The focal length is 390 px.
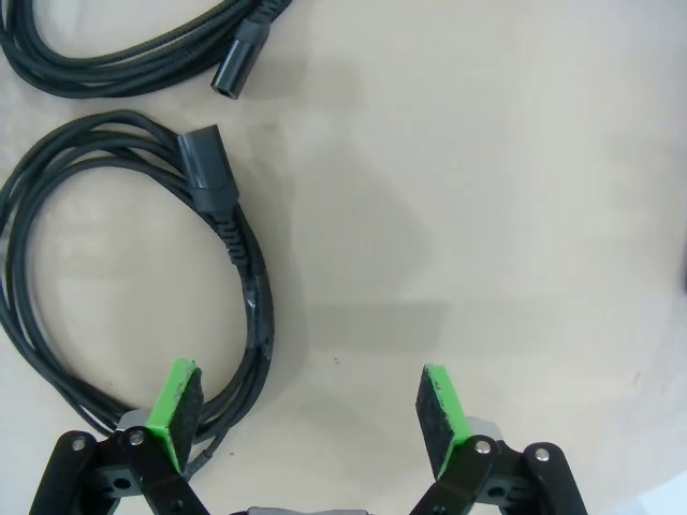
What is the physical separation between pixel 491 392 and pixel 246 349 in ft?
0.466

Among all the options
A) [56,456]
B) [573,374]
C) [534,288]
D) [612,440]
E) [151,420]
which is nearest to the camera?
[56,456]

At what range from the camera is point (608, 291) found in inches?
7.94

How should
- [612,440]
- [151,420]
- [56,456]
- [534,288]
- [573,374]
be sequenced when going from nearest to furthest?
[56,456] < [151,420] < [534,288] < [573,374] < [612,440]

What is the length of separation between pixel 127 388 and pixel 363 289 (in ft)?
0.470

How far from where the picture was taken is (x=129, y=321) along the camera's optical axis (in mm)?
176

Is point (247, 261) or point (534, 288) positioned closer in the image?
point (247, 261)

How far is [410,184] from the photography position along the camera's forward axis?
6.75 inches

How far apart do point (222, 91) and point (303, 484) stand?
22.3cm

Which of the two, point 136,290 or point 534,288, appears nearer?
point 136,290

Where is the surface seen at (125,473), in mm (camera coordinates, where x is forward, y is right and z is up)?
(80, -58, -55)

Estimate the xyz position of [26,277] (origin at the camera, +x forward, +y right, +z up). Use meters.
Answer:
(0.162, -0.175, -0.007)

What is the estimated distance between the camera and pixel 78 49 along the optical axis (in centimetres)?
13.3

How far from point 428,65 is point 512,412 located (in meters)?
0.205

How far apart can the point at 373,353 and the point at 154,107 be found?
0.158 meters

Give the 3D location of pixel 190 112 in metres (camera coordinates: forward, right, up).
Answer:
(0.151, -0.068, 0.066)

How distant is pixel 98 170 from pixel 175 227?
1.92 inches

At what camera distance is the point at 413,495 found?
23.3 centimetres

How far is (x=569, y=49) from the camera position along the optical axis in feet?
0.519

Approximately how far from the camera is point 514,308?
0.196 m

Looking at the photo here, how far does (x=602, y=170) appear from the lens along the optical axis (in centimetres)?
17.9

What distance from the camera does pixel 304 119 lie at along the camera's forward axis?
0.158 m
